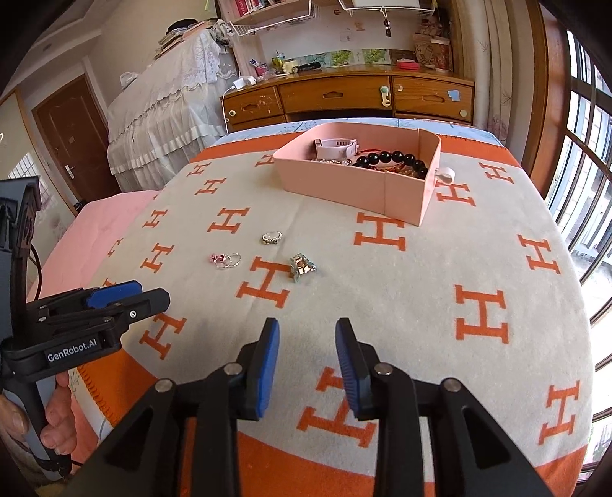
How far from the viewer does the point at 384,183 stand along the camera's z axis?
7.44 inches

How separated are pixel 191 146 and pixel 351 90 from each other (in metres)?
0.938

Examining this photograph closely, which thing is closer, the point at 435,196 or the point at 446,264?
the point at 446,264

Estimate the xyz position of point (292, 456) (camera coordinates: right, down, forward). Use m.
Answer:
(-0.009, 0.117, 0.106)

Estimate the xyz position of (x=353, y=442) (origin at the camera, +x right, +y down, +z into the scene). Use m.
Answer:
(0.027, 0.105, 0.106)

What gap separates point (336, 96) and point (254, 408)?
3.482 feet

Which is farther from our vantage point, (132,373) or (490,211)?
(490,211)

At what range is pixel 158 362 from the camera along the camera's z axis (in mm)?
164

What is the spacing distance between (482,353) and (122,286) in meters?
0.297

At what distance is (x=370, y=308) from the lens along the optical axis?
16.0 cm

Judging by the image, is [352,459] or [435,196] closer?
[352,459]

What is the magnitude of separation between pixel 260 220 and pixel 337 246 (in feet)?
0.322

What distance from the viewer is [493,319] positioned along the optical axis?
12.8 centimetres

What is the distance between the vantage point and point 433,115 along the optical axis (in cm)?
69.9

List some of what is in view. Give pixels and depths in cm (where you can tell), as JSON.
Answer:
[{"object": "silver gem ring", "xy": [272, 237]}, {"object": "lace-covered bed", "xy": [165, 107]}, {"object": "wooden dresser", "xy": [344, 98], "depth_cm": 79.2}, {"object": "flower brooch", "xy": [302, 267], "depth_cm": 18.8}, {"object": "pink box", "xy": [344, 187], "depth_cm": 22.2}]

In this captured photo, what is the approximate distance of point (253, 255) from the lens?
0.220 metres

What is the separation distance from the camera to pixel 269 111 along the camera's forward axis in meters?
0.944

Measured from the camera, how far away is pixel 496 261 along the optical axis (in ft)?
0.509
